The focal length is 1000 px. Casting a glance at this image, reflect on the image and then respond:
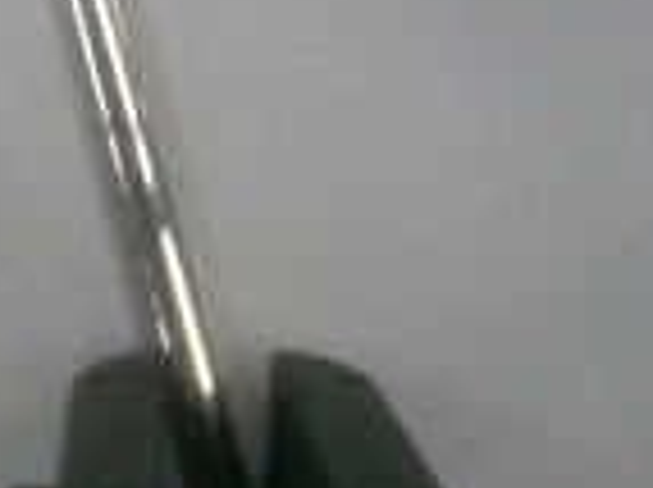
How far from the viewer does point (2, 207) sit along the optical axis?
0.339 ft

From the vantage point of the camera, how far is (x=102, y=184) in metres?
0.11

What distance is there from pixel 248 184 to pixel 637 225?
0.141 ft

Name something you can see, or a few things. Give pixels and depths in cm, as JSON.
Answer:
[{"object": "thin metal chopstick", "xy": [130, 161], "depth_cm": 10.7}]

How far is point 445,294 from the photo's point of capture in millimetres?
114

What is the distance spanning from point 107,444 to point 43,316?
0.03 metres

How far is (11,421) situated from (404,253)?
4.7cm

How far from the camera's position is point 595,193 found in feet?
0.39

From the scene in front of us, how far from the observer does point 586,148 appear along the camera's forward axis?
0.386ft

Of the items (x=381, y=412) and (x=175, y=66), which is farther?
(x=175, y=66)

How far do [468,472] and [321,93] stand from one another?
0.04 meters

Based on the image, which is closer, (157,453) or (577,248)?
(157,453)

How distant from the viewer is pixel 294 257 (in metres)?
0.11

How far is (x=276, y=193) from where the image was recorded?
0.11 meters

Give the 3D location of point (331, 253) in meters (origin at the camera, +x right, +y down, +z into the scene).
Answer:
(0.000, 0.001, 0.111)

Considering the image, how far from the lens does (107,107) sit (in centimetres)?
10.6

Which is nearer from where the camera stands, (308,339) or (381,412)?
(381,412)

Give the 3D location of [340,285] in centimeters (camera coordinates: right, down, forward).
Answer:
(0.1, 0.5, 11.1)
